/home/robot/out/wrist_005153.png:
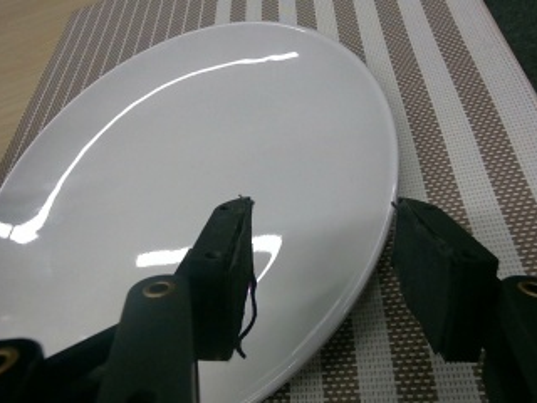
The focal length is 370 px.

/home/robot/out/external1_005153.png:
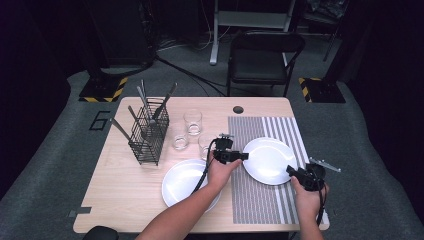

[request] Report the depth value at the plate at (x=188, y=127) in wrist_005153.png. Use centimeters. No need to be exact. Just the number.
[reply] 20
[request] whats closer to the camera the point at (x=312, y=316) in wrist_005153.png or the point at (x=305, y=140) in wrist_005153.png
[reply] point at (x=312, y=316) in wrist_005153.png
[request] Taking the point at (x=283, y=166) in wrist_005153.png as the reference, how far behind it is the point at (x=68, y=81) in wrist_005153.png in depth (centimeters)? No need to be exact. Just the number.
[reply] 12
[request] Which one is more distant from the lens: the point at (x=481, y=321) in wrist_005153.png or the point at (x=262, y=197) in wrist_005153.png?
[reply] point at (x=262, y=197) in wrist_005153.png
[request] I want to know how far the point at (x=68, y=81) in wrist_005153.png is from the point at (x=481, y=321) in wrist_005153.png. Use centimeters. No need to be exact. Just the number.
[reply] 30
